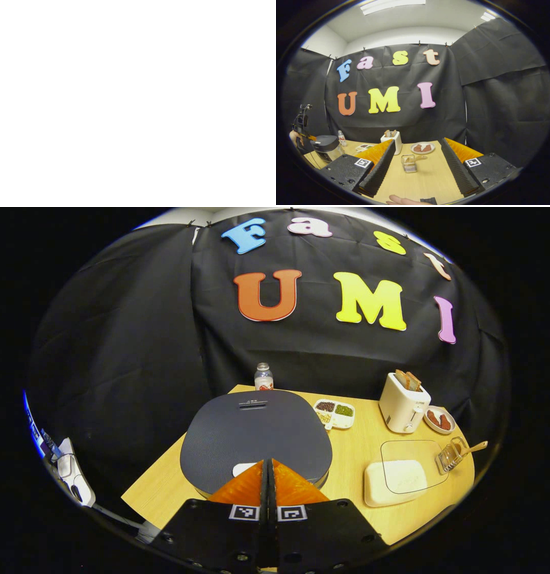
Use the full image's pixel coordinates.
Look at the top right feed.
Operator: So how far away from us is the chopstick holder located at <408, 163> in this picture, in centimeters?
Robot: 38.2
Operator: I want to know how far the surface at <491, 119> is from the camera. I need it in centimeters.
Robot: 57.3
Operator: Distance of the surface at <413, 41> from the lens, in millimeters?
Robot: 1155
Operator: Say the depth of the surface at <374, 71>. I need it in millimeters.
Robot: 997
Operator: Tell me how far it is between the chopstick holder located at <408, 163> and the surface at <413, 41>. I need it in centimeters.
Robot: 167.5
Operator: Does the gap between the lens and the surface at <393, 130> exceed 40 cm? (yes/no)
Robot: yes
